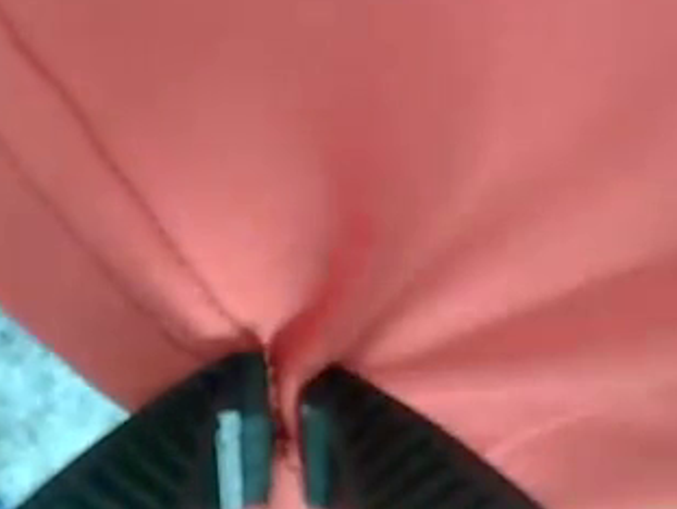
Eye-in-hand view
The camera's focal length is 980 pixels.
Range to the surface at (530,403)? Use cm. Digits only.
12.9
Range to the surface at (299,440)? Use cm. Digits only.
12.2
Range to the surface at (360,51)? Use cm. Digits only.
10.0
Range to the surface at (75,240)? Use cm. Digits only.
10.4
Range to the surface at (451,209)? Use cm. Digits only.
11.2
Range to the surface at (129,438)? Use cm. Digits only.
10.8
